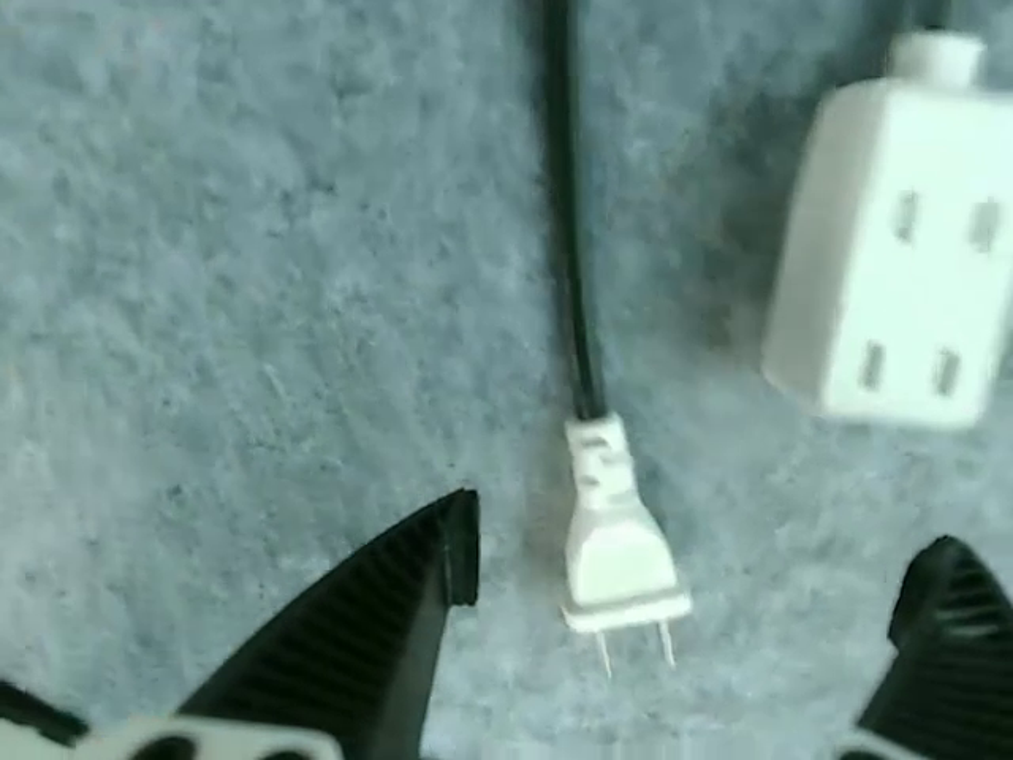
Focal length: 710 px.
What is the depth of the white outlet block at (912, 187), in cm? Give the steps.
Actual size ≈ 5.7 cm
Endpoints: (871, 422), (940, 32)
Size in the image = √((940 − 871)² + (422 − 32)²) = 396 px
Depth = focal length × actual size / size in the image = 710 × 5.7 / 396 = 10.2 cm
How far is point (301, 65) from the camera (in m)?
0.105
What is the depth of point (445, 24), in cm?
10.5
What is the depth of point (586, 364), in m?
0.126
